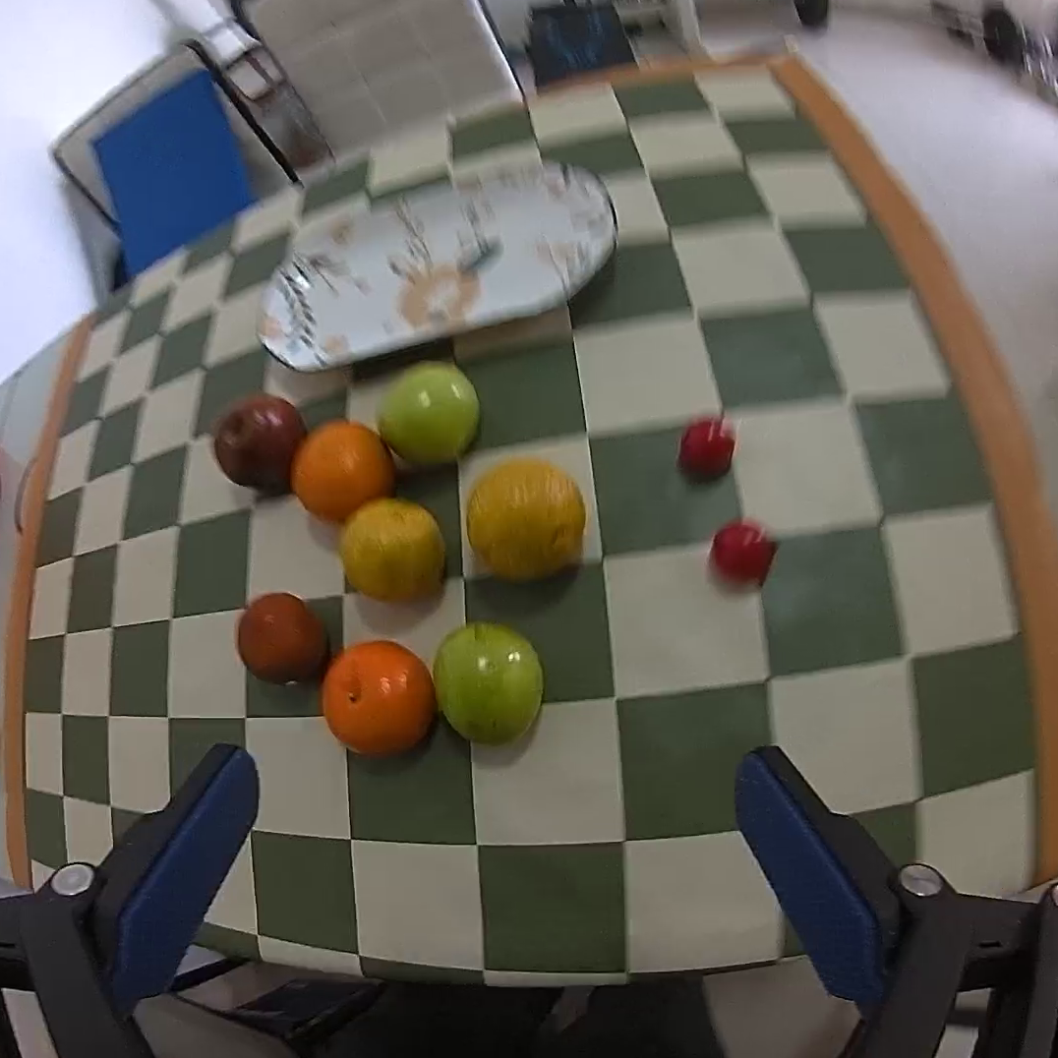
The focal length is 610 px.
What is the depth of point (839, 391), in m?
0.307
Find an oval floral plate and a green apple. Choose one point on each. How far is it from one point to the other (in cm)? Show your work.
Oval floral plate: at (490, 247), depth ≈ 40.0 cm
Green apple: at (485, 665), depth ≈ 29.1 cm
Offset across the image ≈ 28.6 cm
Depth offset = 40.0 - 29.1 = 10.9 cm
Distance = √(offset across the image² + depth offset²) = √(28.6² + 10.9²) = 30.6 cm
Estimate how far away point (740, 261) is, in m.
0.345
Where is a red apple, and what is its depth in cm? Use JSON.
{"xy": [741, 549], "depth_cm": 28.6}
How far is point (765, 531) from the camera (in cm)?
28.5
